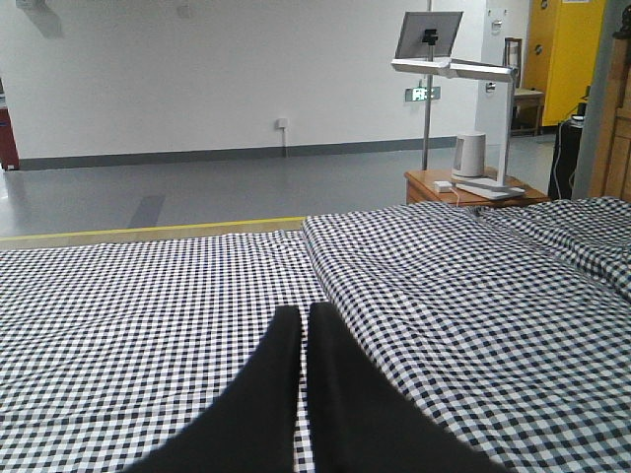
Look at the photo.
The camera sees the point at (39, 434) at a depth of 75 centimeters.
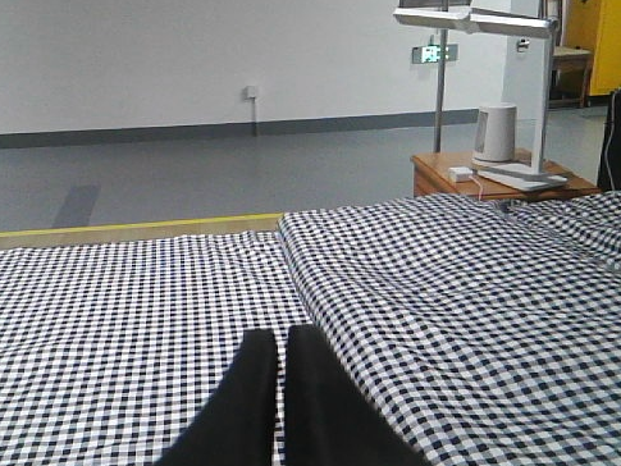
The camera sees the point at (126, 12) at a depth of 405 centimeters.
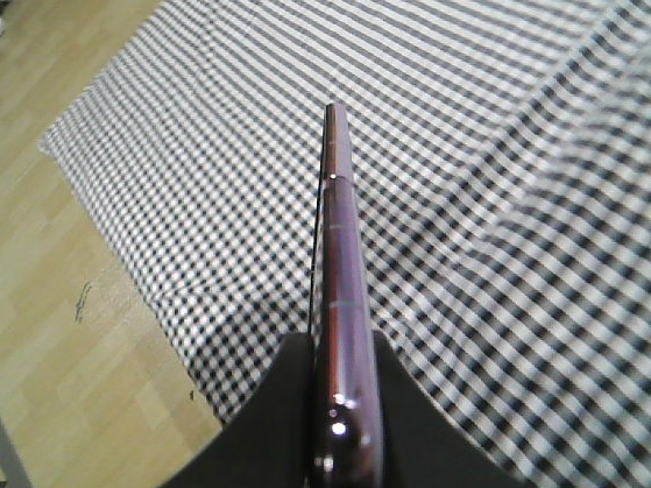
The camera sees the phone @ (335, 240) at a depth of 14 centimeters.
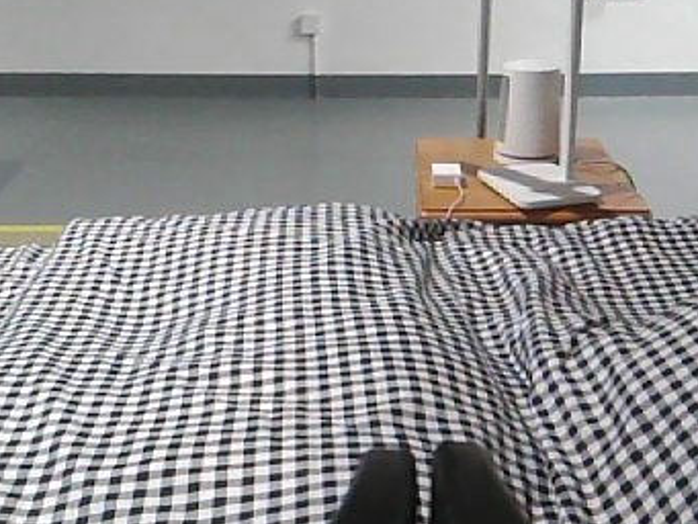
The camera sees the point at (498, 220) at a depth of 166 centimeters.
